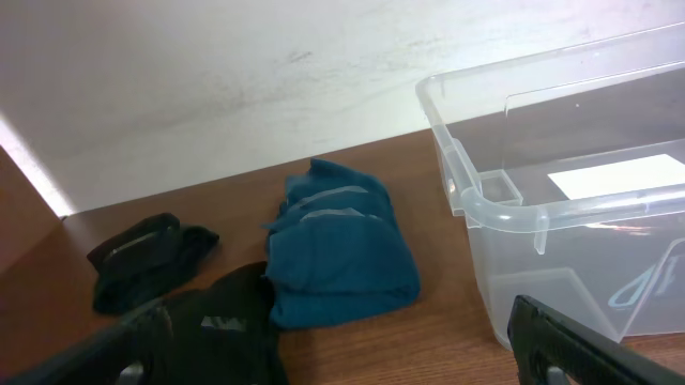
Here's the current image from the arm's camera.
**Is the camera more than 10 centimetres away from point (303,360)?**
yes

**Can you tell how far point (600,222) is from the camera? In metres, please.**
0.163

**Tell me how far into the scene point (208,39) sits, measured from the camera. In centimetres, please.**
53.9

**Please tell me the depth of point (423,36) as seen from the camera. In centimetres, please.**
54.7

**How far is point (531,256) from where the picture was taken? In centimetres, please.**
17.9

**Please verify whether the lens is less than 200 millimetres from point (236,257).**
no

